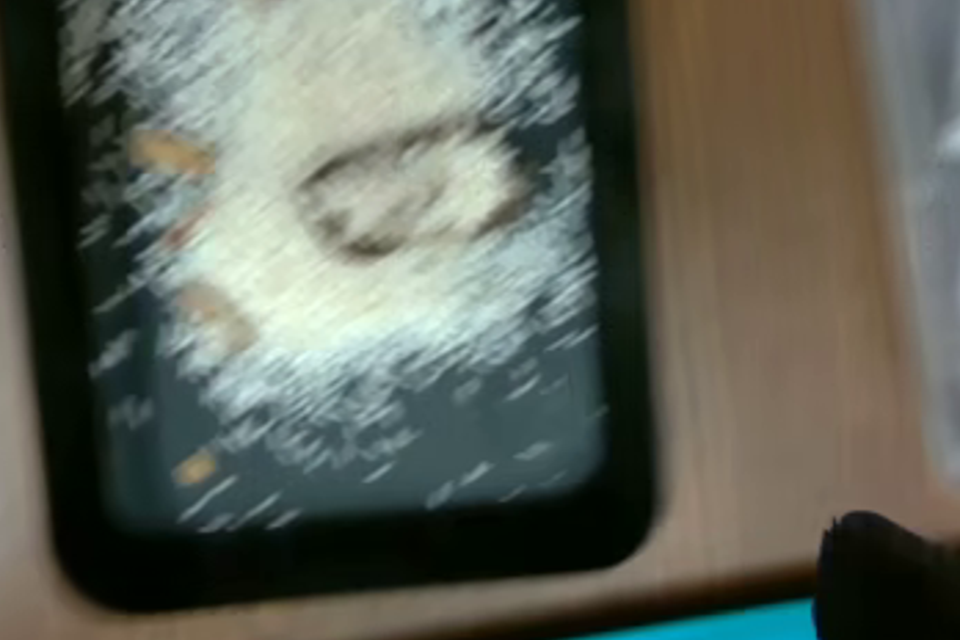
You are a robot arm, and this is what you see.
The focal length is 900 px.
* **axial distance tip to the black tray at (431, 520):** 16 centimetres
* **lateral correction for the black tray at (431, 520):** right
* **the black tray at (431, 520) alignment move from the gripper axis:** right by 1 centimetre; down by 15 centimetres
